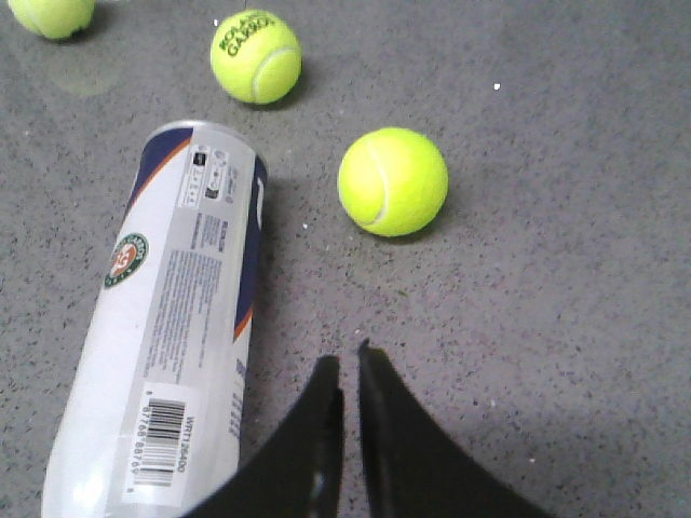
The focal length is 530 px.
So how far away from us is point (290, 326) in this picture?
~30.7 cm
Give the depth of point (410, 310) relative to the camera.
~31.0 cm
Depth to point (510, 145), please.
~38.8 cm
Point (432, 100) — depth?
~41.9 cm
